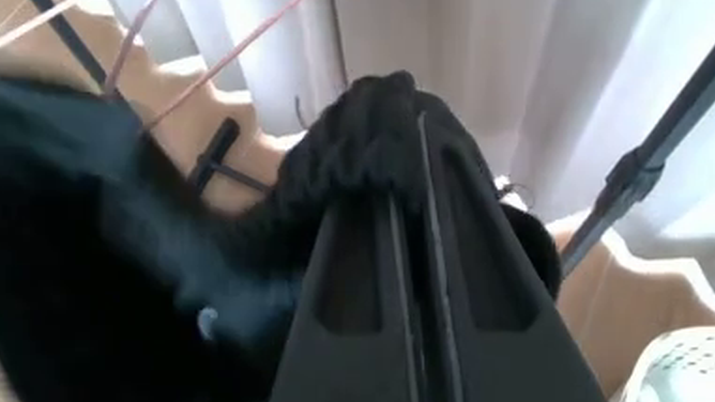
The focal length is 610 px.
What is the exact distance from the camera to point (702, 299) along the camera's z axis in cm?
124.3

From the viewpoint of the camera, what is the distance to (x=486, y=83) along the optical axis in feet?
3.16

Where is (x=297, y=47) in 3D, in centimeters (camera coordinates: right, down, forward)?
(-11.2, -28.8, 113.5)

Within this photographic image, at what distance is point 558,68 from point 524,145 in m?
0.27

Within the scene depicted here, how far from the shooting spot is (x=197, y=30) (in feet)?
4.09

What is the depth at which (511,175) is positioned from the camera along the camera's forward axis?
1.27m

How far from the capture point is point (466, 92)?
38.82 inches

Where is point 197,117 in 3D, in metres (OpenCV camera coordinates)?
(-0.390, -0.206, 1.491)

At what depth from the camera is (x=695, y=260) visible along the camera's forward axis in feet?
3.92

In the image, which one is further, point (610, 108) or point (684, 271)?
point (684, 271)

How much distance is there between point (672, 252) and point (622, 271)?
4.62 inches

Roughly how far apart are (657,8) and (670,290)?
2.540 feet

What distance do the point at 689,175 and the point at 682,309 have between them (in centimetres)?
41.3

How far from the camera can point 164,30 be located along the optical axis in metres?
1.37

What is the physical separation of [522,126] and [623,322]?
18.47 inches

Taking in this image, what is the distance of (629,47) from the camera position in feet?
2.41

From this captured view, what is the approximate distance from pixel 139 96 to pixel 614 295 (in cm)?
119.9

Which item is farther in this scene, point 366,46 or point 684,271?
point 684,271

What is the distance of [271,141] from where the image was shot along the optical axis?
1455 mm

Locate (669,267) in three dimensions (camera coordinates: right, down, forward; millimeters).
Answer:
(643, 137, 1261)
